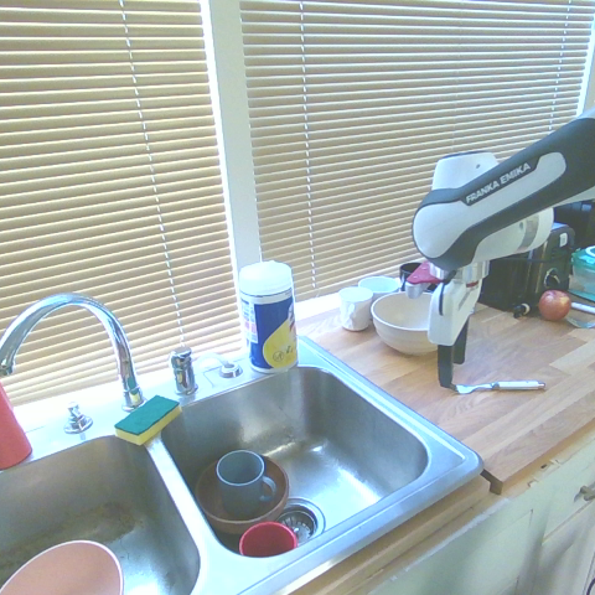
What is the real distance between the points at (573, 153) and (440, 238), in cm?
17.1
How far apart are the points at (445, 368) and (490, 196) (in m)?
0.328
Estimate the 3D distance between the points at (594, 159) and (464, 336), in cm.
44.3
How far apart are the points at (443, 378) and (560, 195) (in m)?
0.386
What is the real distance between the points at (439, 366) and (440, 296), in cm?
14.4
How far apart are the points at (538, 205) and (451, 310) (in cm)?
23.1
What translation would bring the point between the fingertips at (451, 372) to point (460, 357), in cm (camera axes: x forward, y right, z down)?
2.7, 2.4, -2.1
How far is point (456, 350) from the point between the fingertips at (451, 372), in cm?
4.6
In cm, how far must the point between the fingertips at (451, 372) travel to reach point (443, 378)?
5.1
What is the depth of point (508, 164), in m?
0.484
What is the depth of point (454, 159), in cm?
66.2
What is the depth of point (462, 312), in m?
0.729
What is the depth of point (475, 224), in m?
0.530
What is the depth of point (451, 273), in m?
0.700
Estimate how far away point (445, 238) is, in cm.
56.7
